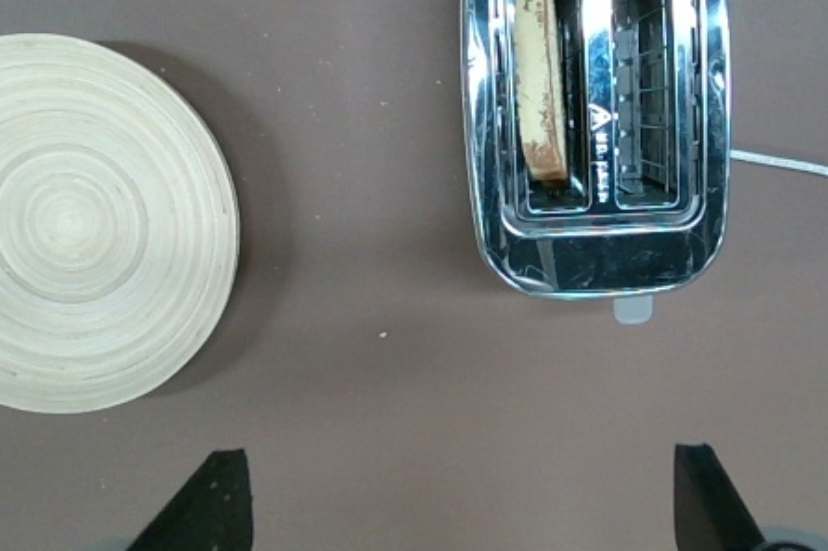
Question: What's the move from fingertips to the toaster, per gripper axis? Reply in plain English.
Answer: 6.1 cm to the right, 12.7 cm up and 25.9 cm forward to get there.

